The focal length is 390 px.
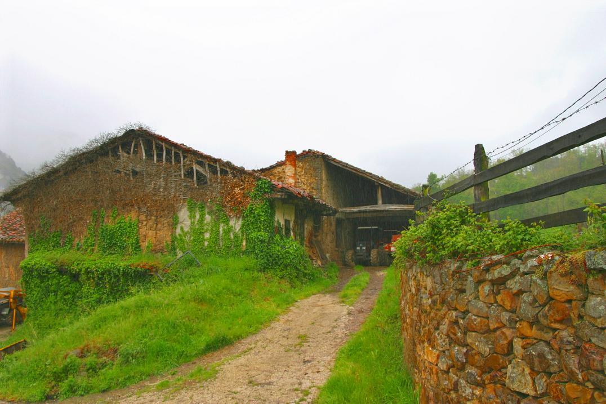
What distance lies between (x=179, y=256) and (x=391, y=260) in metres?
10.4

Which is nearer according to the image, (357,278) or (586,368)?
(586,368)

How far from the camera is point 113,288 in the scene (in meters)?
13.0

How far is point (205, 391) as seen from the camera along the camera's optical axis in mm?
6312

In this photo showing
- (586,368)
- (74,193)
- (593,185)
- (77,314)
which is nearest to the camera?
(586,368)

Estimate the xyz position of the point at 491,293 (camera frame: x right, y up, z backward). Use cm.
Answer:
(167, -81, -347)

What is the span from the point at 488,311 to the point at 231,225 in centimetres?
1127

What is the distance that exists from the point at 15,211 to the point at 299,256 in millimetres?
17132

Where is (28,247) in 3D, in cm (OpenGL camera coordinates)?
(-1173, -195, -1667)

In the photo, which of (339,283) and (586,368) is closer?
(586,368)

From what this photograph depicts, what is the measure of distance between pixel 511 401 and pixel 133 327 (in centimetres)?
800

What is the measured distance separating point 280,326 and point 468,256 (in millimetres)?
6306

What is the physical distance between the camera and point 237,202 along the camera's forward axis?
13930 millimetres

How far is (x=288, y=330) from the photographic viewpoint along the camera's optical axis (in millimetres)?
8969

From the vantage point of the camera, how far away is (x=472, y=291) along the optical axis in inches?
149

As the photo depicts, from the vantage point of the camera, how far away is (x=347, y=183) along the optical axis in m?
24.0

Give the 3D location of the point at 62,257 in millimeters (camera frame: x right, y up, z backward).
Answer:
(-8871, -2034, -14375)

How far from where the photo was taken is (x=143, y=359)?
312 inches

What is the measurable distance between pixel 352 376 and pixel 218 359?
10.7 feet

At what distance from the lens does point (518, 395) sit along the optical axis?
10.1 ft

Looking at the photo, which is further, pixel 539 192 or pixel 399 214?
pixel 399 214

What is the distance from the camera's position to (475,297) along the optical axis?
12.2 ft

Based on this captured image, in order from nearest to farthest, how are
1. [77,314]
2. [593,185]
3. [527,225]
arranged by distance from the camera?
[593,185] < [527,225] < [77,314]
